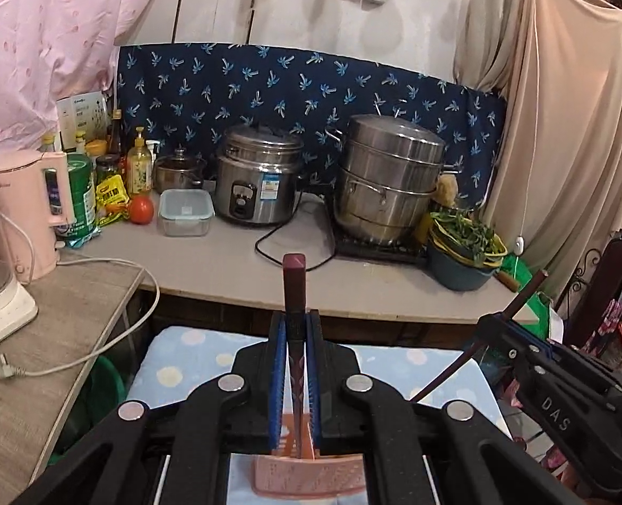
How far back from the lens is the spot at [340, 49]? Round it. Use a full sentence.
The estimated depth of the spot at [340, 49] from the camera is 40 inches.
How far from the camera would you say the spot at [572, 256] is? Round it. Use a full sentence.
The spot at [572, 256] appears at a camera distance of 42 inches.
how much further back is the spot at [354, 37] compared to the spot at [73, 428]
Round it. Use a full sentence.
How much farther the spot at [354, 37] is than the spot at [73, 428] from the camera: 20 inches.
